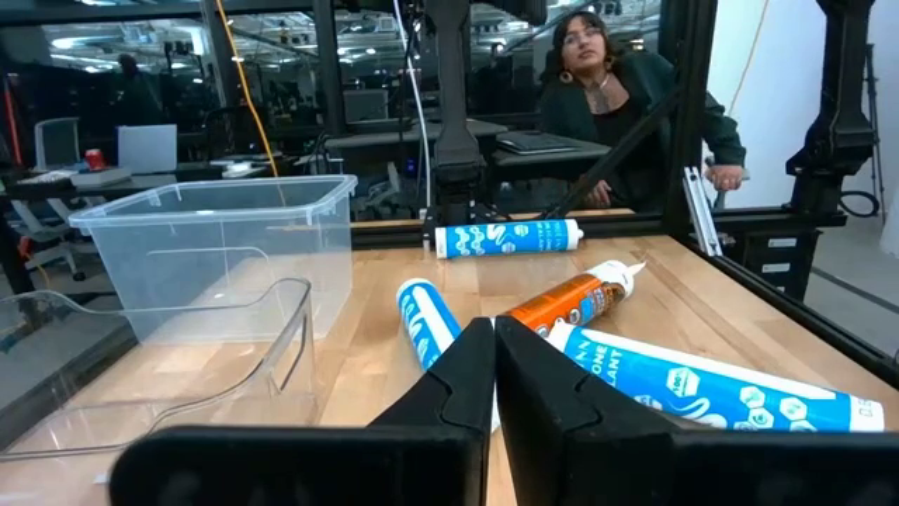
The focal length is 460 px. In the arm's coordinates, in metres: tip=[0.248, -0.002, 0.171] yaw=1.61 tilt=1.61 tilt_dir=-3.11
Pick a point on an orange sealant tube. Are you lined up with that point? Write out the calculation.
Orange sealant tube: pixel (597, 288)
Where the gripper would land if lowered vertically: below the image
Gap right in the image ≈ 0.141 m
Gap up in the image ≈ 0.364 m
Image right, in the arm's axes = (cos(yaw), sin(yaw)) = (cos(1.61), sin(1.61)) = (-0.039, 0.999)
Image up, in the arm's axes = (-sin(yaw), cos(yaw)) = (-0.999, -0.039)
Move = gap right × image right + gap up × image up = 0.141 × (-0.039, 0.999) + 0.364 × (-0.999, -0.039) = (-0.369, 0.127) m
Target = tip + move = (0.248, -0.002) + (-0.369, 0.127) = (-0.121, 0.125) m
Distance to move = √((-0.369)² + 0.127²) = 0.390 m
Lined up (within 0.02 m)? 0.390 ≥ 0.02, so no
